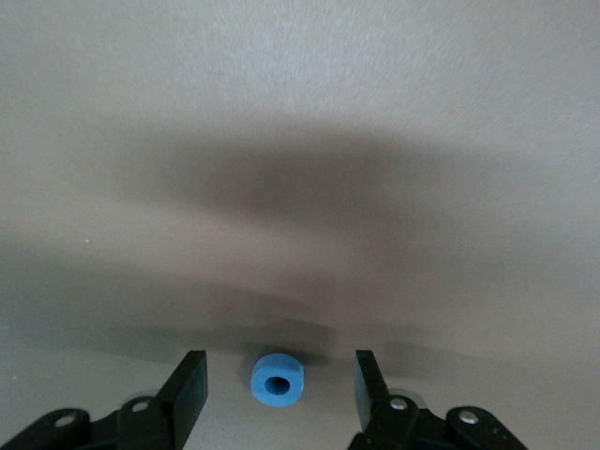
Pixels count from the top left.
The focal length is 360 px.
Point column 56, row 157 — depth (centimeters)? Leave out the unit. 14.0
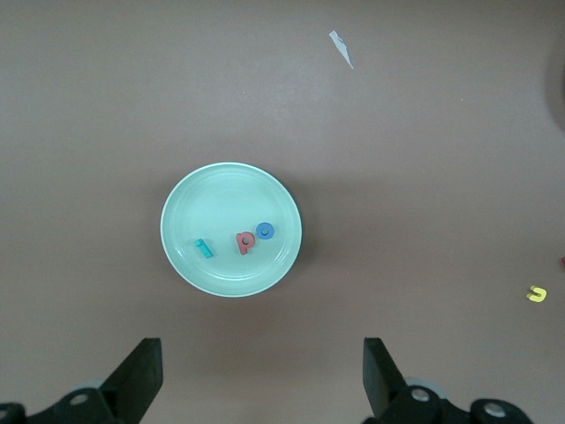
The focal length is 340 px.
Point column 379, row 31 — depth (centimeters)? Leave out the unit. 44.9
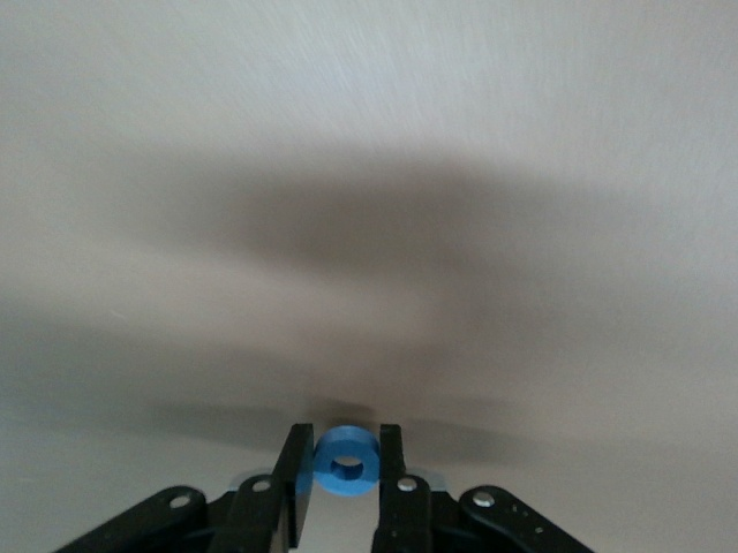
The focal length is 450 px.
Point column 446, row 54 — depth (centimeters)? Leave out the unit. 12.8
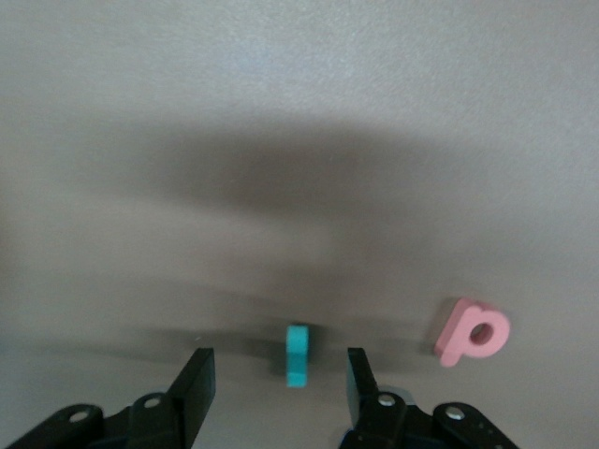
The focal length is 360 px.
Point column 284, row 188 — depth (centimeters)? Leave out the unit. 14.4
